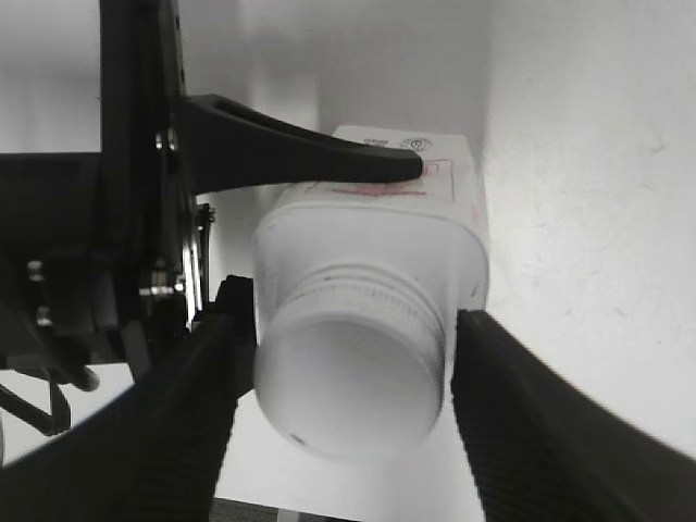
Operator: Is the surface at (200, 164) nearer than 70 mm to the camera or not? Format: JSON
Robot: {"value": false}
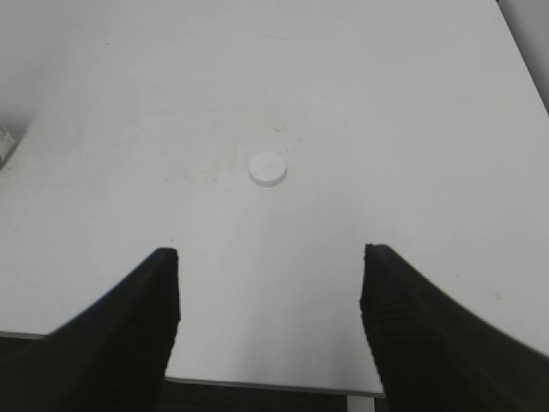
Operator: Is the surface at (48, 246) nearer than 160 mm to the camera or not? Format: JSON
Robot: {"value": false}
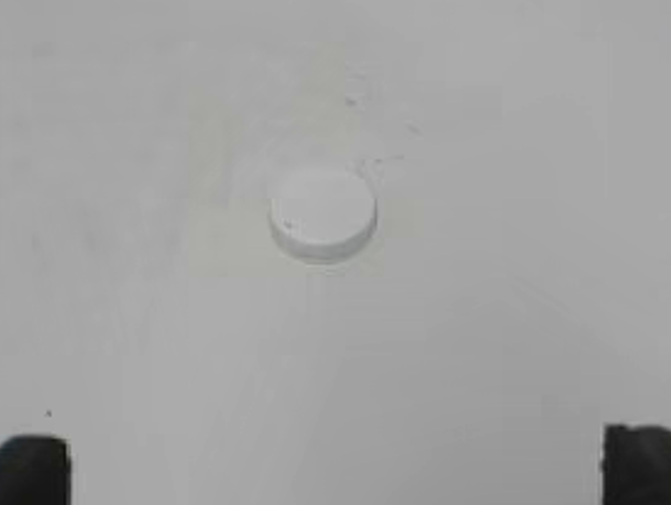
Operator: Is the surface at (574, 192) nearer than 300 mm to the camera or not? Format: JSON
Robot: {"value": false}
